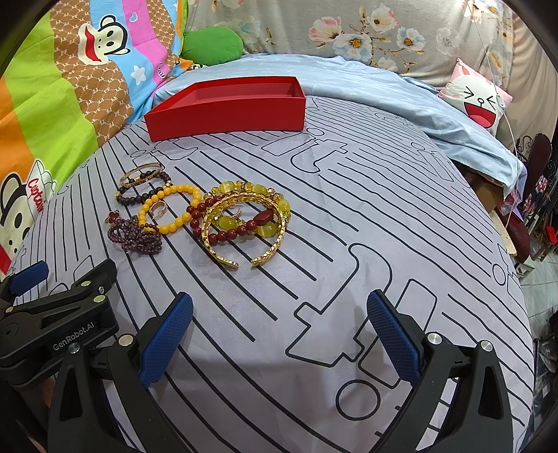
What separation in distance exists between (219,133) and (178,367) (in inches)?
11.25

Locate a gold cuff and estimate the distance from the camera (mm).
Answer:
[281, 233], 155 mm

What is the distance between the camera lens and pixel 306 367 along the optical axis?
0.100 m

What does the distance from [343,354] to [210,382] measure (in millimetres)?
75

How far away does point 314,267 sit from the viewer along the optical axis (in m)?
0.143

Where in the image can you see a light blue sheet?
(384, 91)

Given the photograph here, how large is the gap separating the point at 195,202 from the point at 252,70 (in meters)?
0.636

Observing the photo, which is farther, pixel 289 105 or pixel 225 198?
pixel 289 105

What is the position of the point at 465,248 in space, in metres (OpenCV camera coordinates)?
(0.176, 0.013, 0.150)

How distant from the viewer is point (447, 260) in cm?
14.2

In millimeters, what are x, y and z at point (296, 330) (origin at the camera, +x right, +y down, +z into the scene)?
(9, 55, 114)

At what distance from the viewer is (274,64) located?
67.1 centimetres

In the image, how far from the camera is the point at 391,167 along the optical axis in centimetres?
22.8

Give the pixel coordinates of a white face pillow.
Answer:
[478,101]

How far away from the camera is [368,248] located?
152mm

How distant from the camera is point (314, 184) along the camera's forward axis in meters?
0.200

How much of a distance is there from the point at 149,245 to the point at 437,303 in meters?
0.219

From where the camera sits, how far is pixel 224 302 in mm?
126

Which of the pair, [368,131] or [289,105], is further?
[368,131]

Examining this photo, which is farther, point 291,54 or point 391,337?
point 291,54
